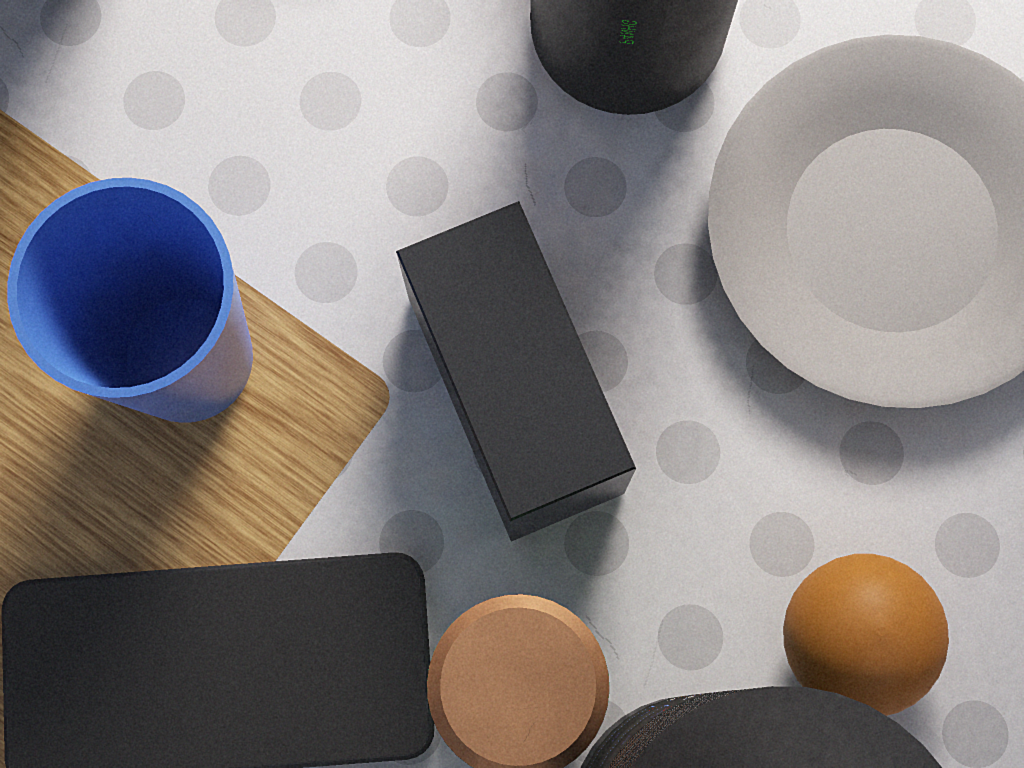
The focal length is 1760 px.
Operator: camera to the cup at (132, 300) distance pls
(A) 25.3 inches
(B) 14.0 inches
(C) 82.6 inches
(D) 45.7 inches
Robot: A
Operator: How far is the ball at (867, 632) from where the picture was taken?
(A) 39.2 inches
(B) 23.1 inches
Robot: B
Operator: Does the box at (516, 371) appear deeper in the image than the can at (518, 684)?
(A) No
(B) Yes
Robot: B
